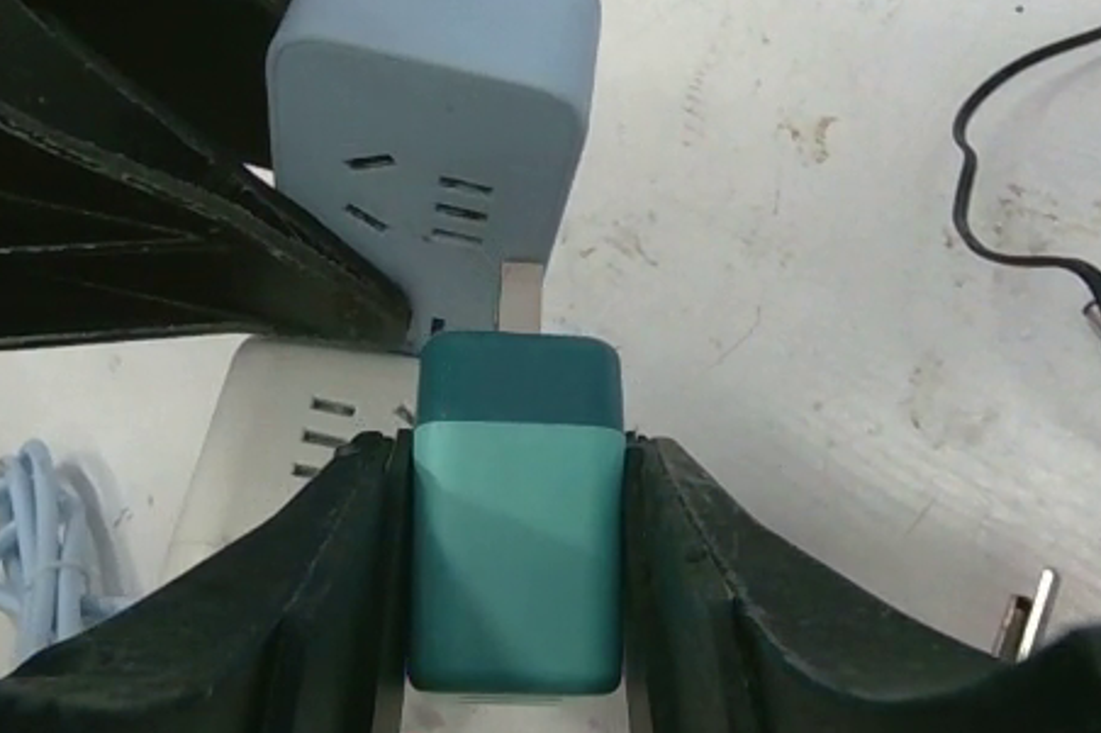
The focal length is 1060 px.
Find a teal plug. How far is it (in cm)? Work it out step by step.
Position in the image: (517, 405)
Opposite edges: (515, 698), (520, 335)
Size in the image = √((520 - 515)² + (698 - 335)²) = 363 px
Actual size ≈ 4.4 cm
Depth = focal length × actual size / size in the image = 1060 × 4.4 / 363 = 12.8 cm
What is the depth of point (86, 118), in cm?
14.0
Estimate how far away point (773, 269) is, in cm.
28.2
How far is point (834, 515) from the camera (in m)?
0.242
